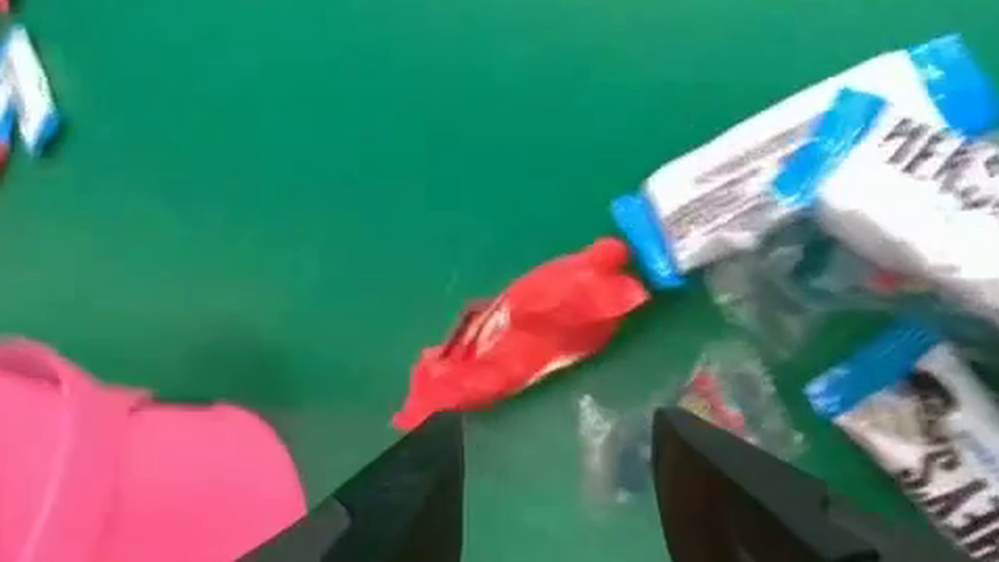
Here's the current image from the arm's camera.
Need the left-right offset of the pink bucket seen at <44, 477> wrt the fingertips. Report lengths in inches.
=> left by 5.2 in
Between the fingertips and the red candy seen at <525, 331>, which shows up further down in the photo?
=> the fingertips
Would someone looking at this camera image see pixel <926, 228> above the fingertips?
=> yes
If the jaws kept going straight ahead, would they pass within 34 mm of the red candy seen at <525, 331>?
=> yes
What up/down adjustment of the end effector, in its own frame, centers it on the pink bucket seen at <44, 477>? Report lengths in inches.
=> down by 1.7 in
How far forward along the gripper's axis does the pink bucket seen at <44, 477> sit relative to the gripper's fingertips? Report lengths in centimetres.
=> 5.5 cm
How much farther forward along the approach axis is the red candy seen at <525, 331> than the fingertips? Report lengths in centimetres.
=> 8.9 cm
